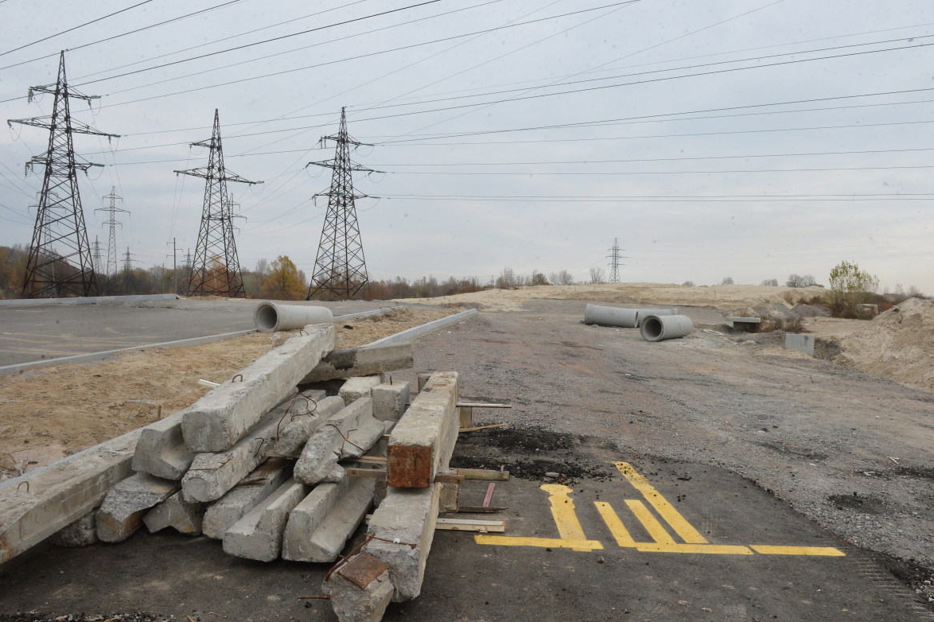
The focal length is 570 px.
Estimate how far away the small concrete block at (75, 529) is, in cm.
428.9
